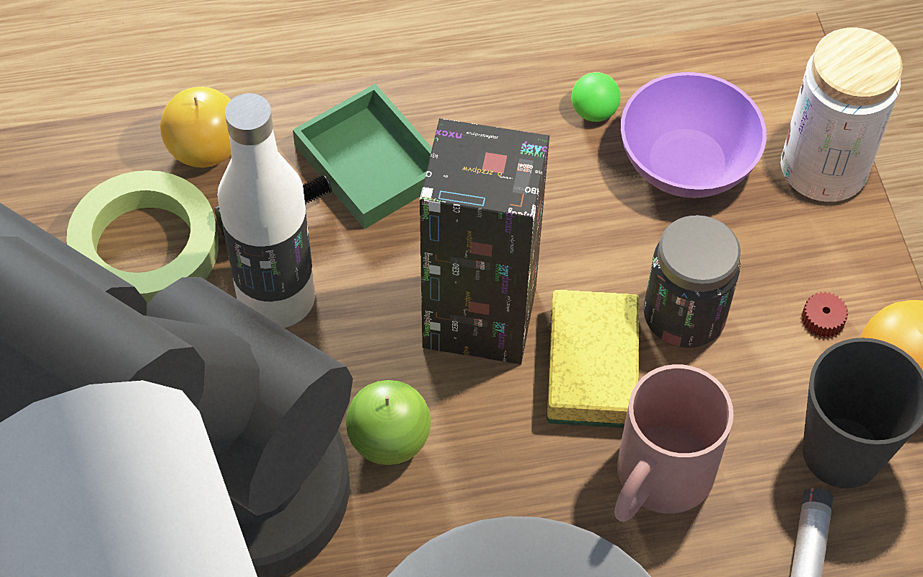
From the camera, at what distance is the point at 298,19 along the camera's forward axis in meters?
2.471

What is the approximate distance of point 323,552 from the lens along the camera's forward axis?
1227 mm

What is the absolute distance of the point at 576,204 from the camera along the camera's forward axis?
138.5 centimetres

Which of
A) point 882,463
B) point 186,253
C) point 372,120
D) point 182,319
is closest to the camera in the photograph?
point 182,319

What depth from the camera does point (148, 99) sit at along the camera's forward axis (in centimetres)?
239.4

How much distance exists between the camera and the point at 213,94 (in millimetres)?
1369

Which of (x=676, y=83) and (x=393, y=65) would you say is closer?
(x=676, y=83)

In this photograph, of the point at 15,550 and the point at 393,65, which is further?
the point at 393,65

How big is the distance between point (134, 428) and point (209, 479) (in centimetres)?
3.3

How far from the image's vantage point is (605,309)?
130.0 centimetres

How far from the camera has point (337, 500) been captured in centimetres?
121.1

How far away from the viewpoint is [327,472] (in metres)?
1.221

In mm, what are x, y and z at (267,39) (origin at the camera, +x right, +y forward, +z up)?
(-274, 2452, 351)

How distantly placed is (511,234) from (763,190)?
0.316m

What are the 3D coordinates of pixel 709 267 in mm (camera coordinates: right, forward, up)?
(177, 1241, 15)

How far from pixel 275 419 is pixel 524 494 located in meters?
0.259

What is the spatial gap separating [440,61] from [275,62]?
0.759ft
